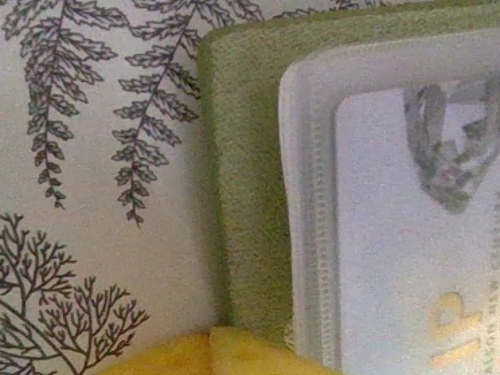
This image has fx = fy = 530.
Input: Bucketing x into two bins where bin 0 is the right half, which does the whitish card at (452, 284) fall in, column 1 or column 0?
a: column 1
b: column 0
Output: b
Input: If a plan requires the whitish card at (452, 284) to be left of the gripper in the camera view, is that requirement met?
a: no
b: yes
Output: a
